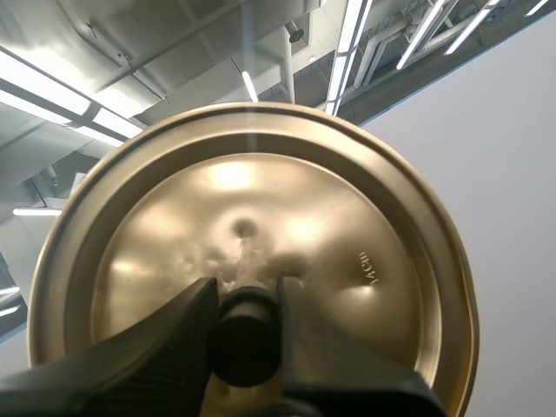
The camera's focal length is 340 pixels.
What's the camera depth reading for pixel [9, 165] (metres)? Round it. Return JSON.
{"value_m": 2.6}

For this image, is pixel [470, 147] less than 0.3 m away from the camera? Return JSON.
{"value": false}

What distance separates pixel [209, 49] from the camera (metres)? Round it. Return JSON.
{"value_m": 2.4}

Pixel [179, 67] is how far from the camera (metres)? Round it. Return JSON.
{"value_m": 2.5}

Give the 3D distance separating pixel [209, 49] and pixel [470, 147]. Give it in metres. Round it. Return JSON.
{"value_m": 2.3}

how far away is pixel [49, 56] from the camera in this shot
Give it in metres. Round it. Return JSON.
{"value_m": 2.0}

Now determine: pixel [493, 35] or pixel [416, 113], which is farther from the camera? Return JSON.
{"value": "pixel [493, 35]"}

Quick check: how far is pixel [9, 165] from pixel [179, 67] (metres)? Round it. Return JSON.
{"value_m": 1.6}

